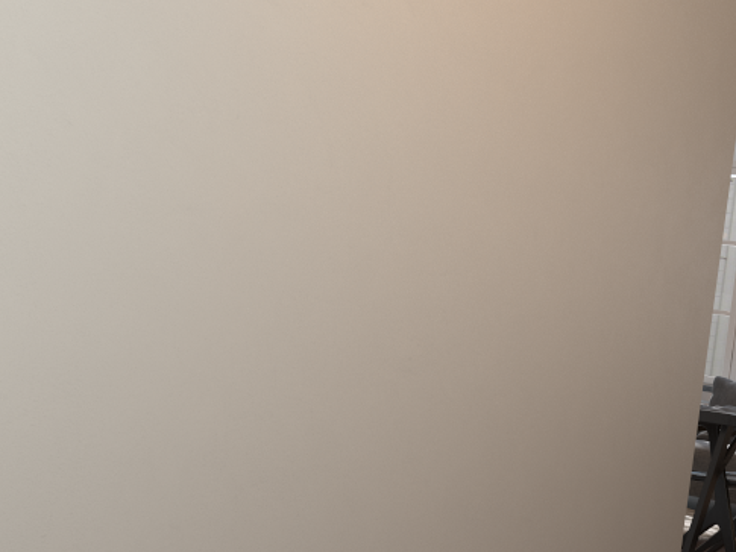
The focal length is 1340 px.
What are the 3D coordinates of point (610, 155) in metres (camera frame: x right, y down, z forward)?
(0.57, -0.28, 3.13)

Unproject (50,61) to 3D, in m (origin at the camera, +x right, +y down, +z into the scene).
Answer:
(-0.41, -0.28, 1.74)

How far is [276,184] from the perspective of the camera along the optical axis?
84.1 inches

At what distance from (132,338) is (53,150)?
0.99 feet

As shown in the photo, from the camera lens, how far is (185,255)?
78.0 inches

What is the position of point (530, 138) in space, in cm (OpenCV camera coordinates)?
(34, -29, 280)

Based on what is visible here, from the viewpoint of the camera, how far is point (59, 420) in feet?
5.94

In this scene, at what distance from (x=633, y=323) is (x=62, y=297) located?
6.12 feet

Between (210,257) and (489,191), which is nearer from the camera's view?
(210,257)

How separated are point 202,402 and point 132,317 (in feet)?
0.68

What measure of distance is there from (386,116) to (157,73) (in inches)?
22.5

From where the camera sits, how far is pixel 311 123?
2193mm

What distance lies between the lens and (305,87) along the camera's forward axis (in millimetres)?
2171

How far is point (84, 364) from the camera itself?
1.84 m

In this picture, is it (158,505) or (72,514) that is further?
(158,505)

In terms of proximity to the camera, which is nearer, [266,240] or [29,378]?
[29,378]

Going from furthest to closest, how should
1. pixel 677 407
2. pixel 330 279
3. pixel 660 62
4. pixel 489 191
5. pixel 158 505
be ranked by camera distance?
pixel 677 407, pixel 660 62, pixel 489 191, pixel 330 279, pixel 158 505

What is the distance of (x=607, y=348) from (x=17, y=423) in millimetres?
1787

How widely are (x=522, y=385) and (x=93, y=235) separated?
1.29 m

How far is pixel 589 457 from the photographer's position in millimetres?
3185

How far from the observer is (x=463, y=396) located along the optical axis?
267 centimetres

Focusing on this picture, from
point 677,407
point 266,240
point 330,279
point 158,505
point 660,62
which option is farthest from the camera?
point 677,407

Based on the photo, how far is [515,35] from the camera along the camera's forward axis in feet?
8.89
